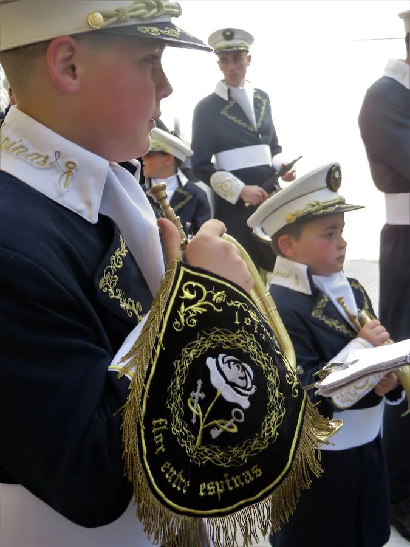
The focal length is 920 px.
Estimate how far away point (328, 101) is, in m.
1.707
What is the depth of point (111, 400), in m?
1.282
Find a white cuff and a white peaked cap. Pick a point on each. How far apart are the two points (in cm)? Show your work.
White cuff: at (359, 385), depth ~ 187.5 cm
White peaked cap: at (302, 201), depth ~ 199.0 cm
Gap across the image ~ 39.9 cm
Depth gap = 199.0 - 187.5 = 11.5 cm
Total distance = sqrt(gap across the image**2 + depth gap**2) = sqrt(39.9**2 + 11.5**2) = 41.5 cm
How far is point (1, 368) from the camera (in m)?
1.231
